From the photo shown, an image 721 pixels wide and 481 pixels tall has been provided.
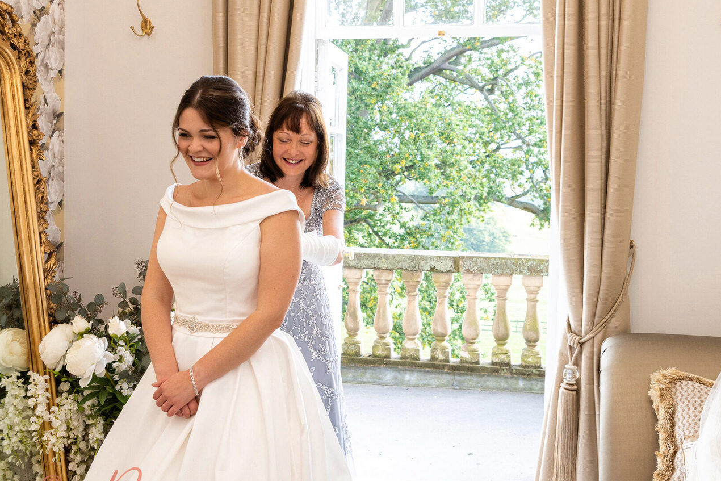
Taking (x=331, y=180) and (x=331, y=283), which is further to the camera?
(x=331, y=283)

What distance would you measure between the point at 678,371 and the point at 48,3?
104 inches

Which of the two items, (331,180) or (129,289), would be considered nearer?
(331,180)

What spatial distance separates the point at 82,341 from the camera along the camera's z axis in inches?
86.6

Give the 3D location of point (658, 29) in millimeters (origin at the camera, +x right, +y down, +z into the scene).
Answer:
(1048, -743, 2496)

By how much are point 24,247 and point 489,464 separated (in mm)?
2446

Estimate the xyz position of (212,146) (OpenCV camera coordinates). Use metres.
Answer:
(-0.34, -0.22, 1.65)

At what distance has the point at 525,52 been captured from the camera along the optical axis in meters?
6.14

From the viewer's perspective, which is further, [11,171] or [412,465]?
[412,465]

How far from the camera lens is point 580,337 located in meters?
2.56

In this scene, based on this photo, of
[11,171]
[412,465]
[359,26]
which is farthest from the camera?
[412,465]

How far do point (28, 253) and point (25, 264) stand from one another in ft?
0.13

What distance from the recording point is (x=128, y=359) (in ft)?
7.46

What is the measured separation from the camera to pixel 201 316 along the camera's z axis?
5.73 ft

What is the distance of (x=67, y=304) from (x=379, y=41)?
4.18m

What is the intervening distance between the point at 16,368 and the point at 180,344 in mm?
850

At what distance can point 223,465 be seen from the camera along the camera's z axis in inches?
60.4

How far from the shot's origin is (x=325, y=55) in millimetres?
2946

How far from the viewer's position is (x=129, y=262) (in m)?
2.97

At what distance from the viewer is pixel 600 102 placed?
2454 mm

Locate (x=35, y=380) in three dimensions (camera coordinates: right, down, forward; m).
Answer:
(-1.01, 0.43, 2.25)

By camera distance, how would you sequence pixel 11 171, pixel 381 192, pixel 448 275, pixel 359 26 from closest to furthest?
pixel 11 171 < pixel 359 26 < pixel 448 275 < pixel 381 192

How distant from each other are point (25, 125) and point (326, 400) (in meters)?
1.37
